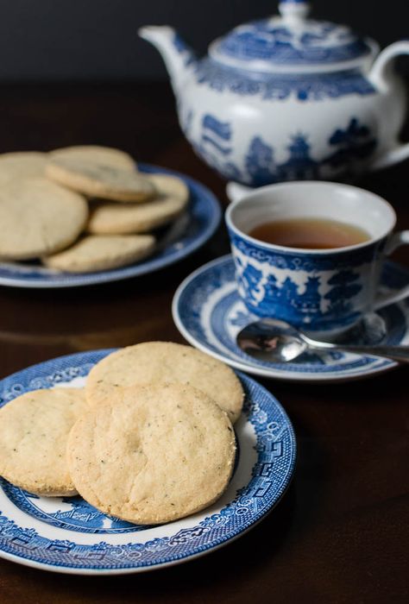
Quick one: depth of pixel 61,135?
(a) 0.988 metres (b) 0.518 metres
(a)
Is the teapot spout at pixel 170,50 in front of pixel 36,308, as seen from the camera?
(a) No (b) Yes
(a)
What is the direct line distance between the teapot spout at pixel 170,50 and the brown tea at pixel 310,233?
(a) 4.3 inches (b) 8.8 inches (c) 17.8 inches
(b)
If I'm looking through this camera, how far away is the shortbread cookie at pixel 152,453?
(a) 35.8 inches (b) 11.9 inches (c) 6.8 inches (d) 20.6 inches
(d)
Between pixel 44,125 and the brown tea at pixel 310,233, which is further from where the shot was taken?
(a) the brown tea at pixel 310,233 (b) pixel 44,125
(b)
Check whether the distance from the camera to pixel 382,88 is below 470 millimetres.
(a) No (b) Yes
(a)
